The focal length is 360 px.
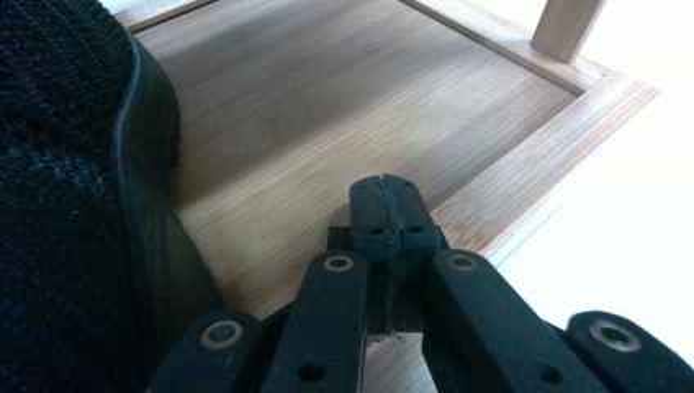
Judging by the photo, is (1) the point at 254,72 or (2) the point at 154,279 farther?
(1) the point at 254,72

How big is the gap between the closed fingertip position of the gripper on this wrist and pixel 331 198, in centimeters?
2.3

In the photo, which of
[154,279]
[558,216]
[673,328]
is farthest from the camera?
[558,216]

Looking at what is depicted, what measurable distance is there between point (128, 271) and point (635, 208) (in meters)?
0.15

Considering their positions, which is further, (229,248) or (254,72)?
(254,72)

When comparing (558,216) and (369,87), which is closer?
(558,216)

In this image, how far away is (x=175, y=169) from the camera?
0.463ft

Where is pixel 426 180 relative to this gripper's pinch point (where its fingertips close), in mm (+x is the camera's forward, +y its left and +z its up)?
(18, -20, 13)

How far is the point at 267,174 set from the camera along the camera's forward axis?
5.40 inches

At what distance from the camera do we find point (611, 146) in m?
0.13

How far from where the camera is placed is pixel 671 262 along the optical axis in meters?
0.11

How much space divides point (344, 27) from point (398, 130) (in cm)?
8.1

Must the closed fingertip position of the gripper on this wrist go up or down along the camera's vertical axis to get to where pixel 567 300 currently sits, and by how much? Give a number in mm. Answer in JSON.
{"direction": "down", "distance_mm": 24}

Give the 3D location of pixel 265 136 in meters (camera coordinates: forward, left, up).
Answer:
(0.148, 0.034, 0.025)

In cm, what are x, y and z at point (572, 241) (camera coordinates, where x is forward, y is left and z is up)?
(11.7, -7.4, -1.5)

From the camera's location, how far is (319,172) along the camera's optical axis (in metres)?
0.14

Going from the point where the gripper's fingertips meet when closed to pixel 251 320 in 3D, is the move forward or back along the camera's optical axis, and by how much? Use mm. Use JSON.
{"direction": "back", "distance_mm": 54}

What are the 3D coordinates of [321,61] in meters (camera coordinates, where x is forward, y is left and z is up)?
(0.175, 0.013, 0.067)

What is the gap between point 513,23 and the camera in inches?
6.89

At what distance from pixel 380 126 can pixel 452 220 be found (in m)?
0.05

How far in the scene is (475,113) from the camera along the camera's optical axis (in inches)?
5.84

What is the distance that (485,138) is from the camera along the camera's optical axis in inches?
5.55

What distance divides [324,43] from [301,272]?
12.4 centimetres

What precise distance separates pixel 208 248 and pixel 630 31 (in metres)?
0.23

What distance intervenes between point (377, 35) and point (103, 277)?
162 mm

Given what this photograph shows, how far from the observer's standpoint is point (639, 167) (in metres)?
0.13

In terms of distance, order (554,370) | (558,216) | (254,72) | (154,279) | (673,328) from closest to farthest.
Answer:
(554,370), (154,279), (673,328), (558,216), (254,72)
